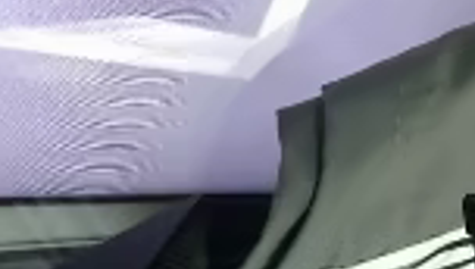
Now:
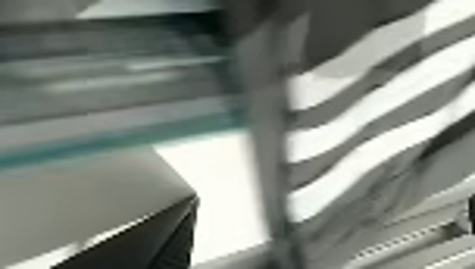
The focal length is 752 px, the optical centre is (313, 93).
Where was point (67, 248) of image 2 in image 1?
out of view
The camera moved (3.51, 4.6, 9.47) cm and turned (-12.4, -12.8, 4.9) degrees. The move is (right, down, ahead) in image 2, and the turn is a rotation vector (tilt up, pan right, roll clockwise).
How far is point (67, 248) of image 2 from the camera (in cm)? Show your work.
Same point in image 1: out of view, so can't triangulate
Estimated depth ≈ 15.8 cm
